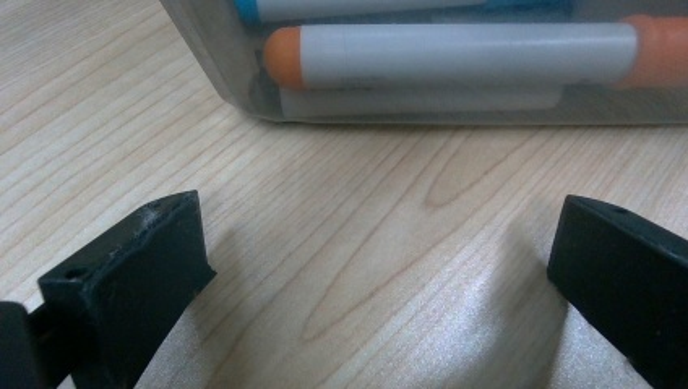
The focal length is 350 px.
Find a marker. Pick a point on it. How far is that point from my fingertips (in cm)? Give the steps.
Where the fingertips would meet: pixel (374, 218), depth: about 11.4 cm
Marker: pixel (627, 54), depth: about 8.8 cm
Forward = object depth - fingertip depth = 8.8 - 11.4 = -2.6 cm
Right of the fingertips: about 6.1 cm
Down from the fingertips: about -4.3 cm
Straight-line distance = sqrt(forward^2 + right^2 + down^2) = sqrt((-2.6)^2 + 6.1^2 + (-4.3)^2) = 7.9 cm
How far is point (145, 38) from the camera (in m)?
0.13
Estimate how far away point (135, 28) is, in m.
0.13
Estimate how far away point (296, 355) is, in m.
0.09
